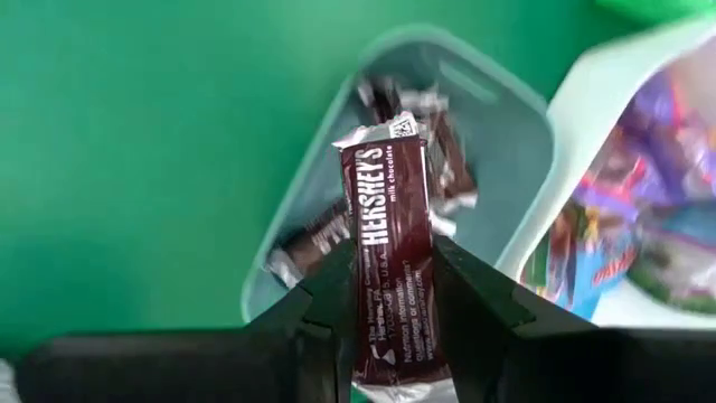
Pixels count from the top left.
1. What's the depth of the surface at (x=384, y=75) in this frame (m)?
0.177m
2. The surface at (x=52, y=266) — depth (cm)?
18.9cm
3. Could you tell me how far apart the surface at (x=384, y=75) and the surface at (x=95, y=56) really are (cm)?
13.7cm
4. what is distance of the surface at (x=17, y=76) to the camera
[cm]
16.7cm
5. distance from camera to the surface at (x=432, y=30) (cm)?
19.9cm
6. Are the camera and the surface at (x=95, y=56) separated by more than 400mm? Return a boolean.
False
